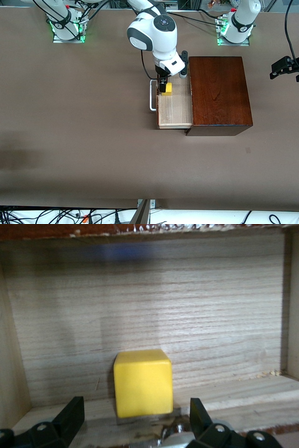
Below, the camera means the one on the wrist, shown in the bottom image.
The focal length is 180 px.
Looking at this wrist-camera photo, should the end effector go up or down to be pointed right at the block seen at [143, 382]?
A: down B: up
B: up
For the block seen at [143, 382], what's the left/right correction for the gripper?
Right by 0.5 centimeters.
